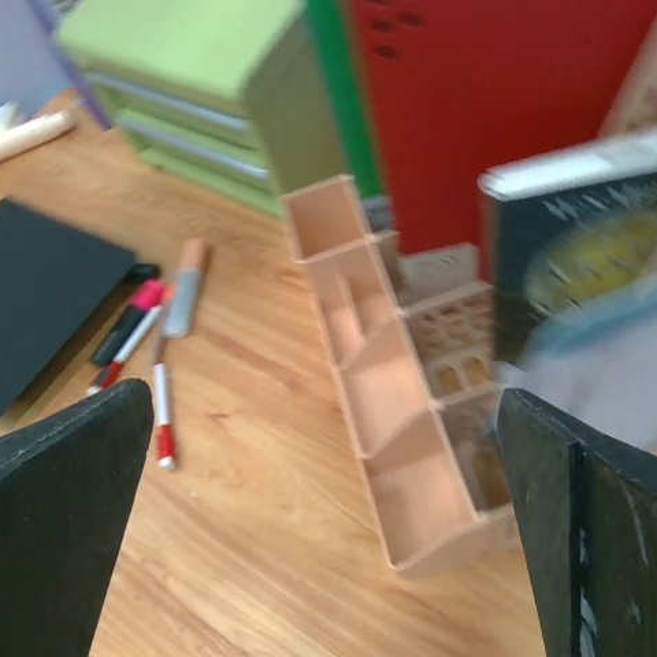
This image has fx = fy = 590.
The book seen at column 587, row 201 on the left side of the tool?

No

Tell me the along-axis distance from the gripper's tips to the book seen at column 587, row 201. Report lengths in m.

0.169

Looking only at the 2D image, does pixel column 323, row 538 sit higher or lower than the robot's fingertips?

Lower

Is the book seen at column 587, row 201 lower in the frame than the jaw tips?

No

